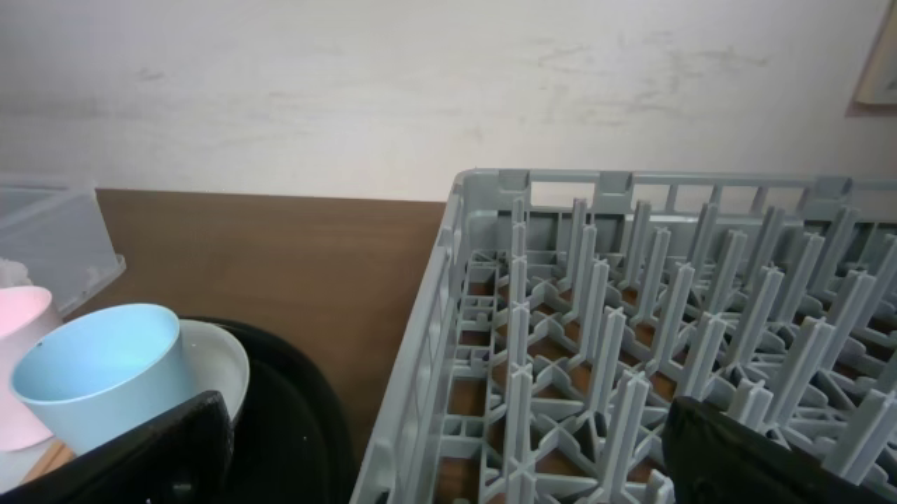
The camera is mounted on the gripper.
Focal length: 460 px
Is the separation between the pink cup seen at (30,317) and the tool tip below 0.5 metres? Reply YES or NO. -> YES
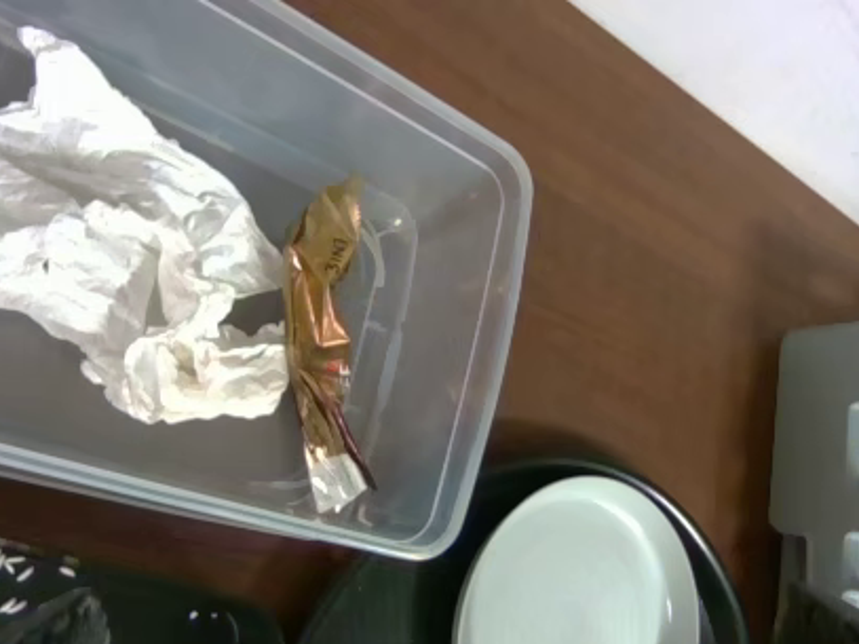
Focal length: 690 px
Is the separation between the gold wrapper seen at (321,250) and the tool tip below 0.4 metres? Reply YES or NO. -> YES
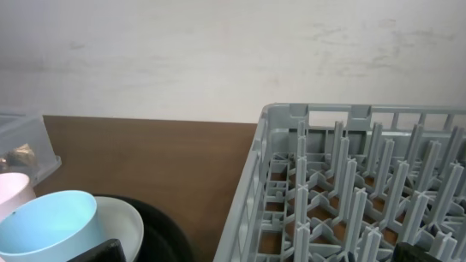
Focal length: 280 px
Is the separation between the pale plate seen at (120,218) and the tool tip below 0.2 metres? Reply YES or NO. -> NO
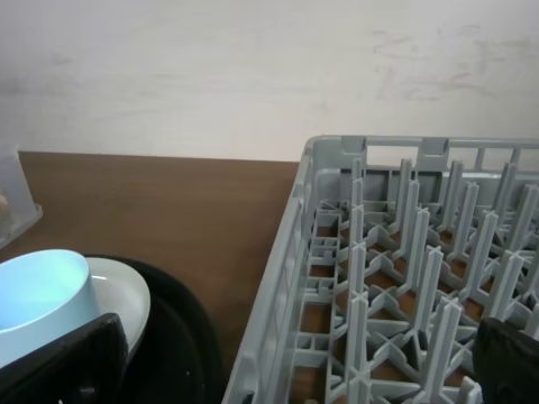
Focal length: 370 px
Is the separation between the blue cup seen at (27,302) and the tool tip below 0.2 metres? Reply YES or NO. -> NO
